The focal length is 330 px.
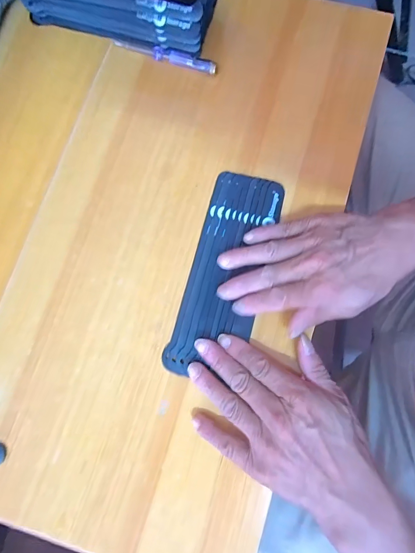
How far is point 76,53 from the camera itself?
0.380m

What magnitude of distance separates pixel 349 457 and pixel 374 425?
143mm

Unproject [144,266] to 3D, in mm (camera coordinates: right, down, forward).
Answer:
(-61, -12, 343)

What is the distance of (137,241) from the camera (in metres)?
0.348

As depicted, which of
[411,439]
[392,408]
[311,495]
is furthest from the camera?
[392,408]

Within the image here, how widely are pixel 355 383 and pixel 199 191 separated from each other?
0.305 meters

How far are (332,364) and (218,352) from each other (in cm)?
20.6

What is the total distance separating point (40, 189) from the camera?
384mm

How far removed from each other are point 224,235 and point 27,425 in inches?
10.14

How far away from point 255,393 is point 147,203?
214 millimetres

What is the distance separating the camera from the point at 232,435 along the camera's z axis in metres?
0.292

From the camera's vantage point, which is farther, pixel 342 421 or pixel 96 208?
pixel 96 208

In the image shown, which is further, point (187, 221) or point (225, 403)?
point (187, 221)

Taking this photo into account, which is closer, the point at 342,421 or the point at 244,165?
the point at 342,421

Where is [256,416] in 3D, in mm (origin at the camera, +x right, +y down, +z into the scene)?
(43, 116, 283)

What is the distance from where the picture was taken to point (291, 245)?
290 mm

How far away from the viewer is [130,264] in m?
0.345

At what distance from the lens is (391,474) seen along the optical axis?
32.1cm

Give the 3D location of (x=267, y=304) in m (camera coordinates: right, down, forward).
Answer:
(0.055, 0.024, 0.291)

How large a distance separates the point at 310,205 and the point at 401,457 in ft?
0.878

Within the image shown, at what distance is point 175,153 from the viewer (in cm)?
34.8

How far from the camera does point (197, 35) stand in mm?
325

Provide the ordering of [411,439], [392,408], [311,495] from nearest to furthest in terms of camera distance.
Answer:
1. [311,495]
2. [411,439]
3. [392,408]
